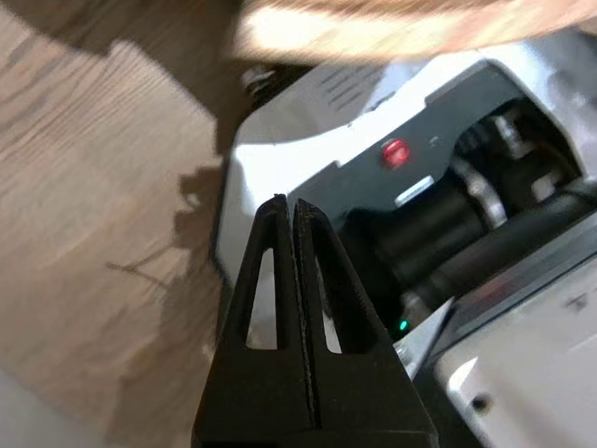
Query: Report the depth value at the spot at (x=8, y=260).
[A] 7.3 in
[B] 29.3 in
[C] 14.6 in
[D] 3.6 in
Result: B
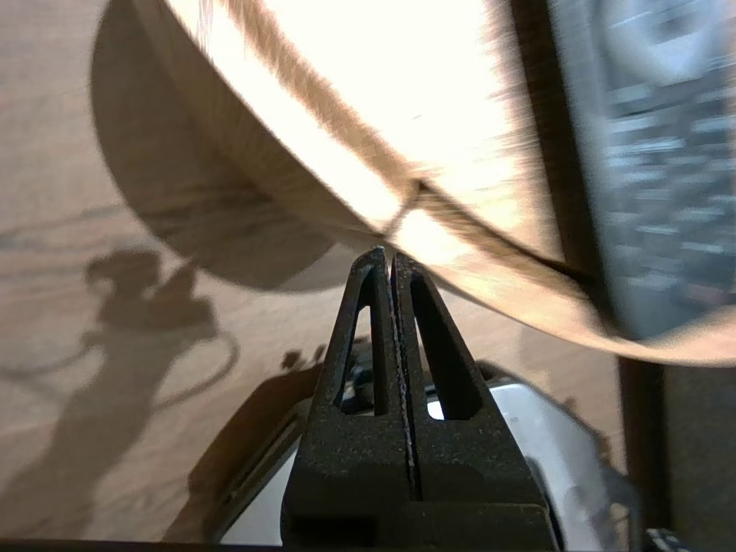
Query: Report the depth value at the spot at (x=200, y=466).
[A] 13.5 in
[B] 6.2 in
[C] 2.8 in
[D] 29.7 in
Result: D
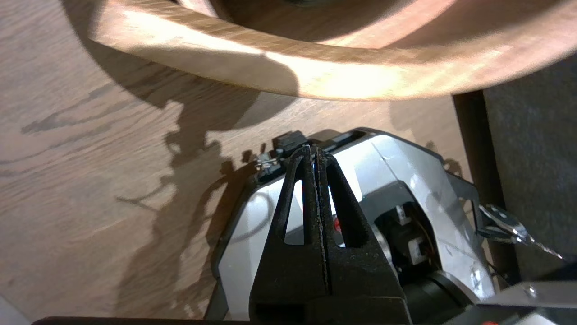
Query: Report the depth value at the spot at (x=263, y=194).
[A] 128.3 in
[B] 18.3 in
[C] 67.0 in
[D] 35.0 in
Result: B
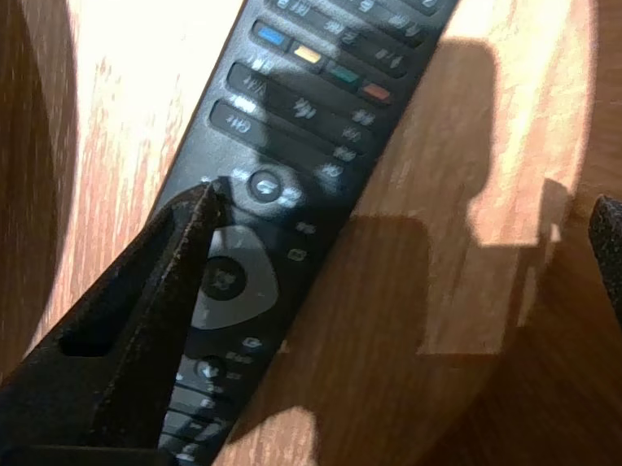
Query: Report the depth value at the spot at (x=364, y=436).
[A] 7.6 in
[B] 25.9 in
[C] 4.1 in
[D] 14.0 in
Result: A
